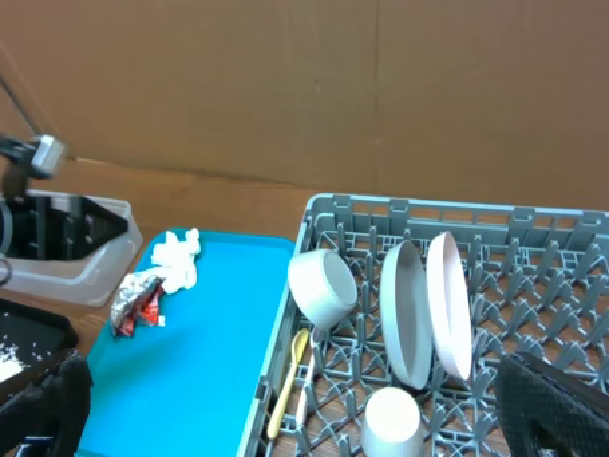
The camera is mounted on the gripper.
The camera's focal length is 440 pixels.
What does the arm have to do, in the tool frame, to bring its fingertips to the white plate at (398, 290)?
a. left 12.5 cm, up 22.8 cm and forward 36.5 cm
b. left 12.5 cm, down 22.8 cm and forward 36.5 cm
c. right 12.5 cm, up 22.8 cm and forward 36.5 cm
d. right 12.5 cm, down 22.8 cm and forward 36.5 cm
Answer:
d
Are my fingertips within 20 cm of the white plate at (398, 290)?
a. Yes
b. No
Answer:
b
